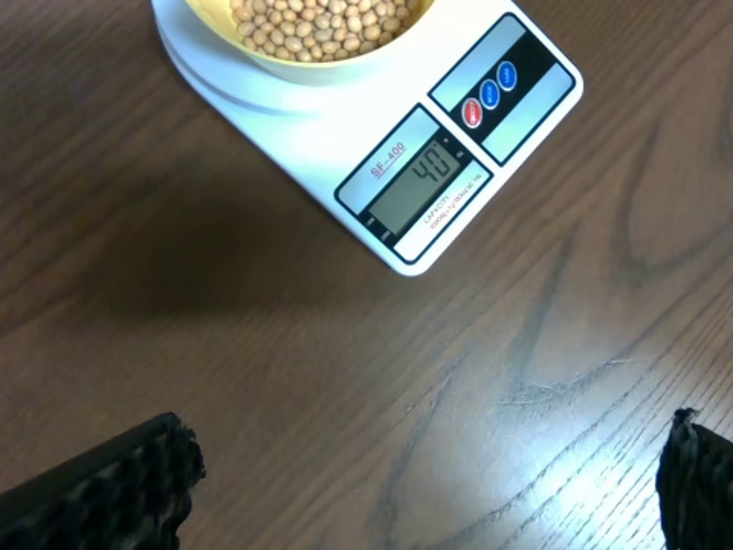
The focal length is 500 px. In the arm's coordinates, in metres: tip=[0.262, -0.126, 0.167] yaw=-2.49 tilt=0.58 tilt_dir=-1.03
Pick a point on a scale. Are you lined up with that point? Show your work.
Scale: at (400, 144)
Spot straight below the gripper: (407, 377)
Error right in the image ~ -0.006 m
Error up in the image ~ 0.121 m
Image right, in the arm's axes = (cos(yaw), sin(yaw)) = (cos(-2.49), sin(-2.49)) = (-0.795, -0.606)
Image up, in the arm's axes = (-sin(yaw), cos(yaw)) = (0.606, -0.795)
Move = error right * image right + error up * image up = -0.006 * (-0.795, -0.606) + 0.121 * (0.606, -0.795) = (0.078, -0.093) m
New position = tip + move = (0.262, -0.126) + (0.078, -0.093) = (0.340, -0.219) m
Length of the move = sqrt(0.078**2 + (-0.093)**2) = 0.121 m
Lined up (within 0.02 m)? 0.121 >= 0.02, so no
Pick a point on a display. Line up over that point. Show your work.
Display: at (400, 205)
Spot straight below the gripper: (407, 377)
Error right in the image ~ -0.006 m
Error up in the image ~ 0.090 m
Image right, in the arm's axes = (cos(yaw), sin(yaw)) = (cos(-2.49), sin(-2.49)) = (-0.795, -0.606)
Image up, in the arm's axes = (-sin(yaw), cos(yaw)) = (0.606, -0.795)
Move = error right * image right + error up * image up = -0.006 * (-0.795, -0.606) + 0.090 * (0.606, -0.795) = (0.059, -0.068) m
New position = tip + move = (0.262, -0.126) + (0.059, -0.068) = (0.321, -0.194) m
Length of the move = sqrt(0.059**2 + (-0.068)**2) = 0.090 m
Lined up before the move (within 0.02 m)? 0.090 >= 0.02, so no
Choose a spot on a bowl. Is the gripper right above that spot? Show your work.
Bowl: at (332, 74)
Spot straight below the gripper: (407, 377)
Error right in the image ~ -0.037 m
Error up in the image ~ 0.138 m
Image right, in the arm's axes = (cos(yaw), sin(yaw)) = (cos(-2.49), sin(-2.49)) = (-0.795, -0.606)
Image up, in the arm's axes = (-sin(yaw), cos(yaw)) = (0.606, -0.795)
Move = error right * image right + error up * image up = -0.037 * (-0.795, -0.606) + 0.138 * (0.606, -0.795) = (0.113, -0.087) m
New position = tip + move = (0.262, -0.126) + (0.113, -0.087) = (0.375, -0.213) m
Length of the move = sqrt(0.113**2 + (-0.087)**2) = 0.143 m
Lined up (within 0.02 m)? 0.143 >= 0.02, so no
